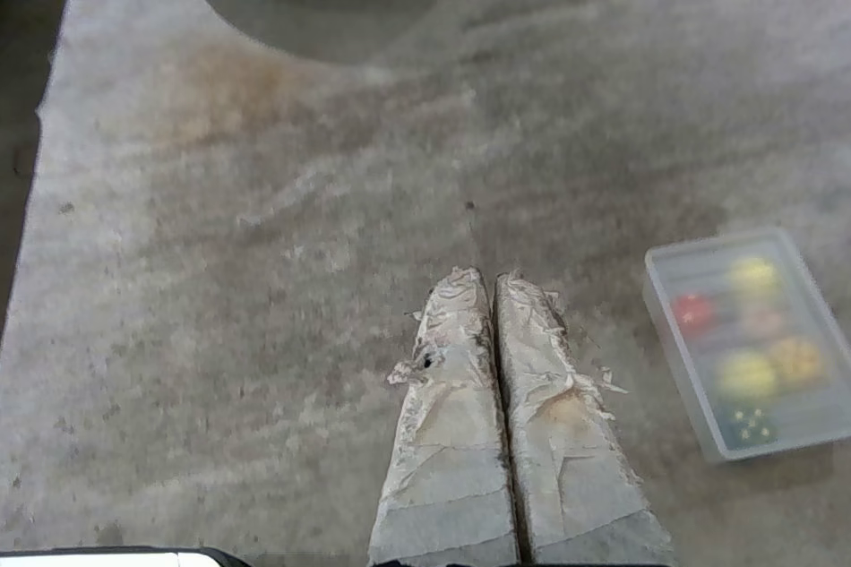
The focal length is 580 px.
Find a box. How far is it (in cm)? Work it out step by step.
Pixel: (674, 358)
Opposite edges: (716, 236), (800, 448)
Apparent span = √((800 − 716)² + (448 − 236)²) = 228 px
Actual span ≈ 27.3 cm
Depth = focal length × actual span ÷ apparent span = 580 × 27.3 ÷ 228 = 69.4 cm
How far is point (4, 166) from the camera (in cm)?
101.5
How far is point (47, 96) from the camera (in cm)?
108.9
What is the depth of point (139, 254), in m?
0.897
